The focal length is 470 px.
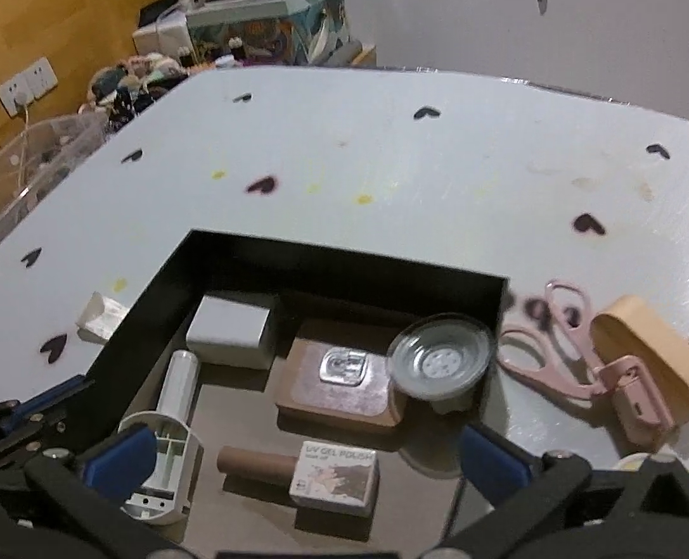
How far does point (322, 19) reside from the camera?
43.86 inches

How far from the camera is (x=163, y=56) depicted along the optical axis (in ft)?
3.634

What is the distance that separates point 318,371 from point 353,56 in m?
1.205

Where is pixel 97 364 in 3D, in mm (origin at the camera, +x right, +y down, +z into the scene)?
(-135, 46, 231)

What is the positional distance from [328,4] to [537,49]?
56.5cm

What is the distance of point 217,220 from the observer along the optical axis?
0.413 meters

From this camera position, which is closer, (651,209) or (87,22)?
(651,209)

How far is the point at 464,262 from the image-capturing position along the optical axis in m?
0.336

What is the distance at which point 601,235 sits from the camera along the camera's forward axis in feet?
1.097

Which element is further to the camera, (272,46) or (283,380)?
(272,46)

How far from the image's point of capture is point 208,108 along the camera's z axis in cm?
58.8

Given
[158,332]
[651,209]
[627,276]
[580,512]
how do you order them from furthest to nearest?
[651,209] > [627,276] > [158,332] > [580,512]

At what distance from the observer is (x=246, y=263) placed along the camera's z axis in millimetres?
295

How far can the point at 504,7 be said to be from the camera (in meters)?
1.035

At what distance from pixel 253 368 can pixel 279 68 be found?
0.510 metres

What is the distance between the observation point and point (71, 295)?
37.6 cm

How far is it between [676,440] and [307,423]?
0.224 m

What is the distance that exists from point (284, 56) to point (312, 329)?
3.232 feet

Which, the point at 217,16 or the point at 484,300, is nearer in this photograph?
the point at 484,300

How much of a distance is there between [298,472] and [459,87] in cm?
47.5

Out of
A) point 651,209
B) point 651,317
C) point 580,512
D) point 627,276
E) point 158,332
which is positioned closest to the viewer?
point 580,512

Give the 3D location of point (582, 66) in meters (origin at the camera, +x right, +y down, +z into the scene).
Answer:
(0.631, -0.569, 1.044)

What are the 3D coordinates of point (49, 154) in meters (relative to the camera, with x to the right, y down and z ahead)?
(-0.565, -0.254, 0.767)
